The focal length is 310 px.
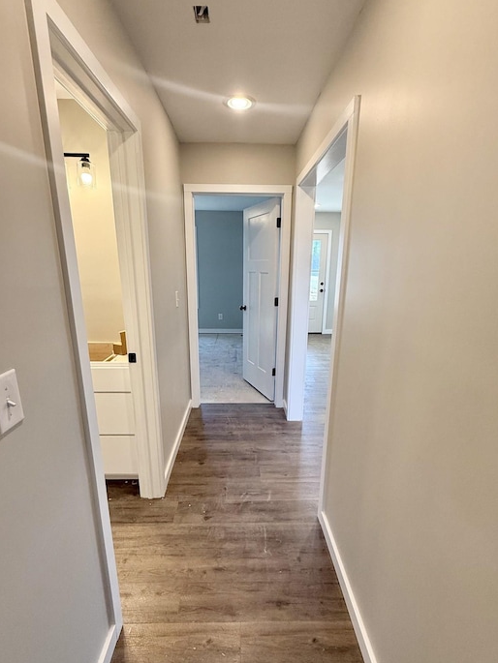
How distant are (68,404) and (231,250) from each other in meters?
5.60

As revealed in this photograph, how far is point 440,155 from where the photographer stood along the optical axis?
793mm

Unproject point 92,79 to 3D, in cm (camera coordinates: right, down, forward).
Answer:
(-53, -83, 112)

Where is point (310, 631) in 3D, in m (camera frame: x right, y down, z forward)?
(0.25, 1.23, 1.17)

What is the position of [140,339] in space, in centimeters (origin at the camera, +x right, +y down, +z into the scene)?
(-60, 5, 171)

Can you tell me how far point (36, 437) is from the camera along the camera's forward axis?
735 millimetres

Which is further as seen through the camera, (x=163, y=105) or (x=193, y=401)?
(x=193, y=401)

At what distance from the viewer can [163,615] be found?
4.02ft

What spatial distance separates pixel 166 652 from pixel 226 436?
5.28ft

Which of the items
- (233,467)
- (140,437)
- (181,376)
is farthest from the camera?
(181,376)

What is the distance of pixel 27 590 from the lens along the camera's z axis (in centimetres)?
67

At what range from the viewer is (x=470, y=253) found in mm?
677

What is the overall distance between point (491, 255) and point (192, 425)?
8.71ft

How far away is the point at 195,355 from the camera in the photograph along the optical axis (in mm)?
3101

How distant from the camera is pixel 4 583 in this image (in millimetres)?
602

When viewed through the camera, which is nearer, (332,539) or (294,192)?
(332,539)

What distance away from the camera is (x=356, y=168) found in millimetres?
1371

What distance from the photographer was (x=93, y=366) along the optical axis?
1.79m

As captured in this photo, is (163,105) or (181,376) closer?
(163,105)

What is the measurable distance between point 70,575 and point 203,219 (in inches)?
234

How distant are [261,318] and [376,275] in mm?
2308

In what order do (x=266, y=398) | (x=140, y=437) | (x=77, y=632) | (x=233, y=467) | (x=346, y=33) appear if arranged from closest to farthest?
(x=77, y=632)
(x=346, y=33)
(x=140, y=437)
(x=233, y=467)
(x=266, y=398)

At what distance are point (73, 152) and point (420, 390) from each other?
2.52 m
